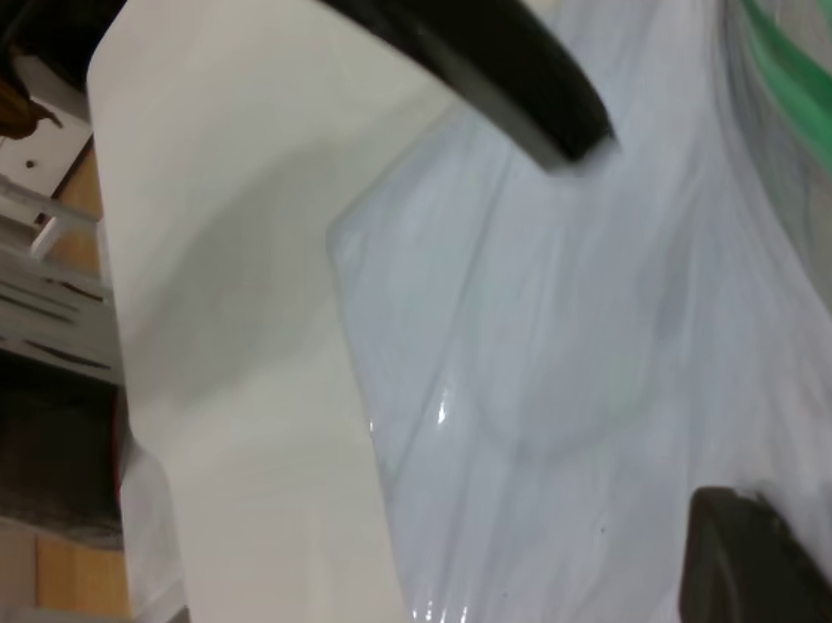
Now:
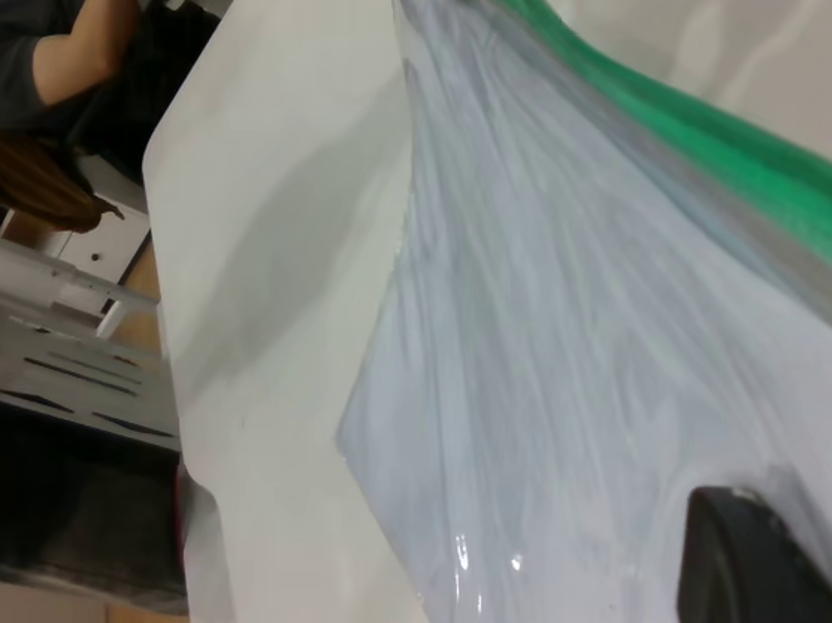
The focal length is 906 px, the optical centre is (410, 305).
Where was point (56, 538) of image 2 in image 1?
out of view
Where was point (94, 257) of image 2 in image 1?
[29, 164]
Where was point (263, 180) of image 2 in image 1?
[229, 110]
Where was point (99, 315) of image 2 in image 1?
[32, 227]
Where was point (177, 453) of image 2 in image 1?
[116, 390]
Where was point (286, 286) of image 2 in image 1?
[254, 236]
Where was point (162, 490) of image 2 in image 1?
[97, 424]
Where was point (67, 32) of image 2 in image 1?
out of view
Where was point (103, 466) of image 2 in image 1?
[35, 398]
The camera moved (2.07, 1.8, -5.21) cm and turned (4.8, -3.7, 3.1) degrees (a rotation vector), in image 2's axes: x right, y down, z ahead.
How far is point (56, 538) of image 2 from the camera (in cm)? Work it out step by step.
Match in image 1: out of view, so can't triangulate
Estimated depth ≈ 104.5 cm
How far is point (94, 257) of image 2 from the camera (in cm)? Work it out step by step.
Match in image 1: (29, 164)
Lens distortion: small
With the camera's turn undone = (29, 164) rotated by (-4.8, 3.7, -3.1) degrees = (94, 262)
Parallax in y = 262 − 257 = 5 px, too small to triangulate
Estimated depth ≈ 259.5 cm
